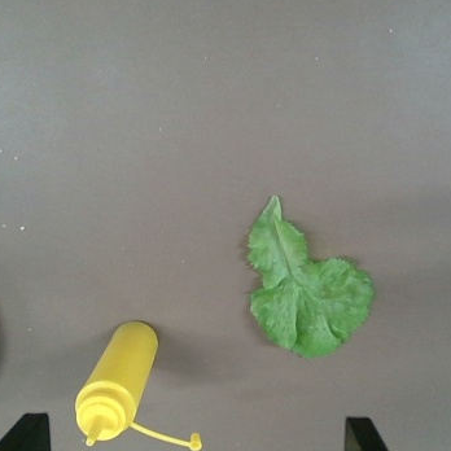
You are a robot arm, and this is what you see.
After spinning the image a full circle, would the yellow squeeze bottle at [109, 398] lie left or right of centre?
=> Left
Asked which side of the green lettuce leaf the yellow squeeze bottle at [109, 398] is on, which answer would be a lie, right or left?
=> Right
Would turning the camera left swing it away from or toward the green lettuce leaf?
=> Away from
